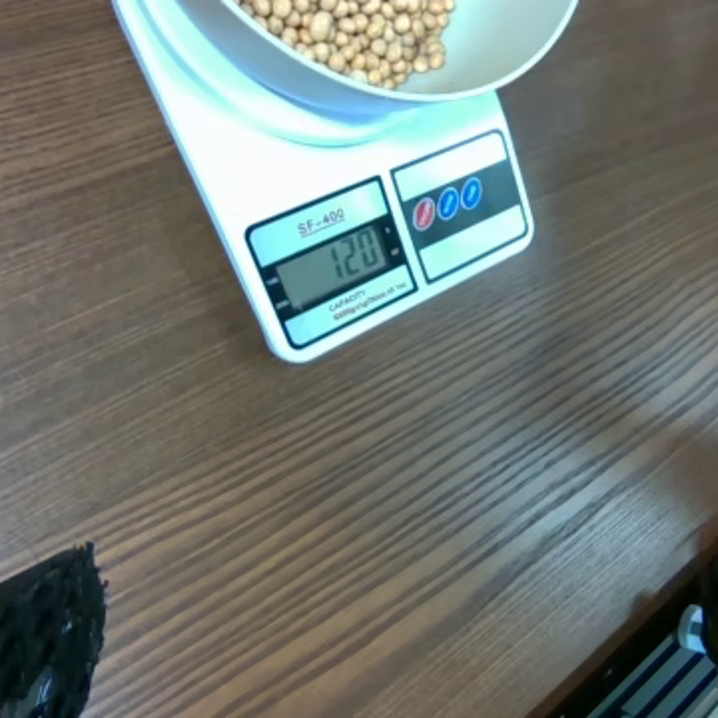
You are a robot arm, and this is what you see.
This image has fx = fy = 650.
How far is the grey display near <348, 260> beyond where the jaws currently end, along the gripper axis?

About 7.9 inches, forward only.

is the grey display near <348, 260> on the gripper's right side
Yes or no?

No.

